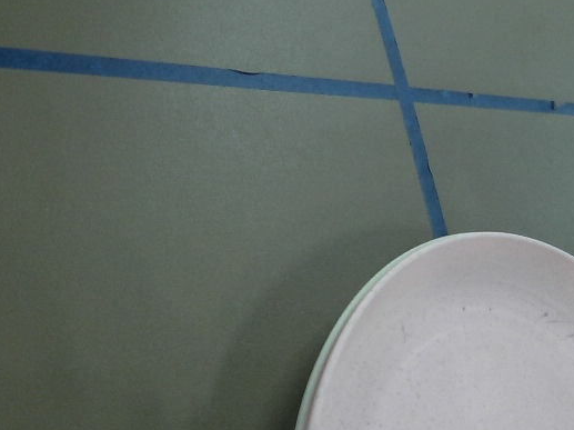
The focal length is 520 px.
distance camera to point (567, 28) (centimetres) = 39
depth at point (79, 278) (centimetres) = 20
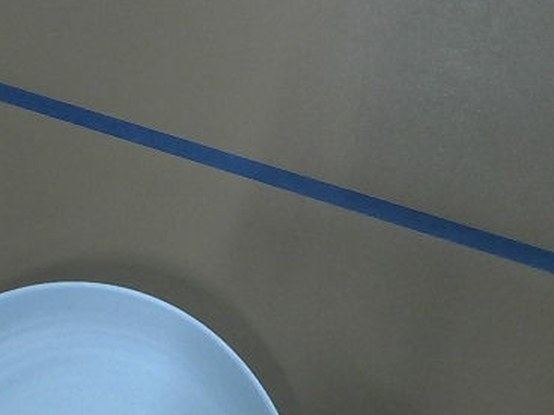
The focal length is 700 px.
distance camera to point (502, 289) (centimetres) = 34
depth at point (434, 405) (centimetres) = 34
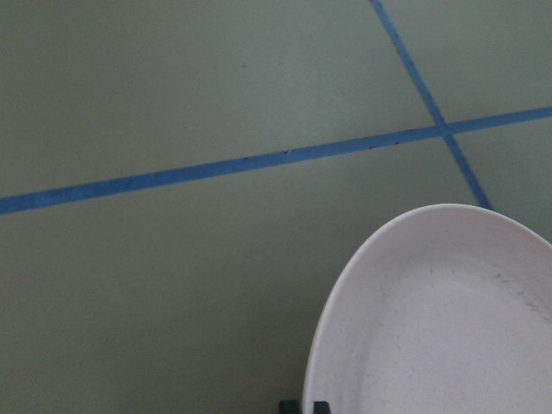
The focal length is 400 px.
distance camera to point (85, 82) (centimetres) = 29
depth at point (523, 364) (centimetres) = 24
